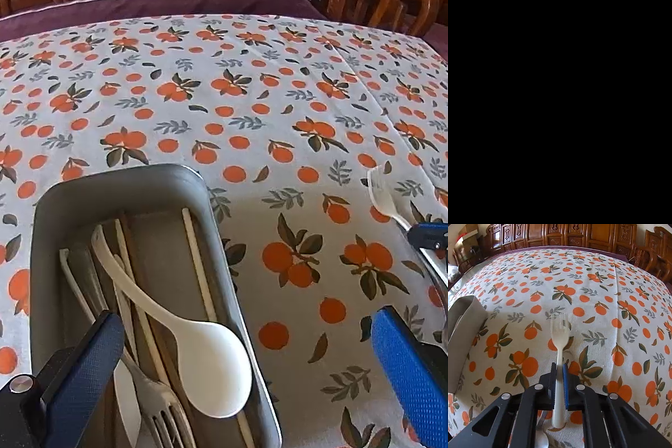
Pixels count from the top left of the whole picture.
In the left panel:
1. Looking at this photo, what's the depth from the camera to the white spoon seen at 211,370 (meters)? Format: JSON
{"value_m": 0.197}
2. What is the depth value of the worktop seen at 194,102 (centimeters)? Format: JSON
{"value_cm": 38.0}
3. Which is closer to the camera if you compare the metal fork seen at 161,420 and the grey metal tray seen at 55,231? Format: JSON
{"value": "metal fork"}
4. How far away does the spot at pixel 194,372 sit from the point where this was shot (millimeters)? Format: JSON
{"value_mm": 203}
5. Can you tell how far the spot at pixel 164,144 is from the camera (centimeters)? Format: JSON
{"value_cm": 33.6}
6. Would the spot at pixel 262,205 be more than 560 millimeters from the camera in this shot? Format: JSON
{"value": false}
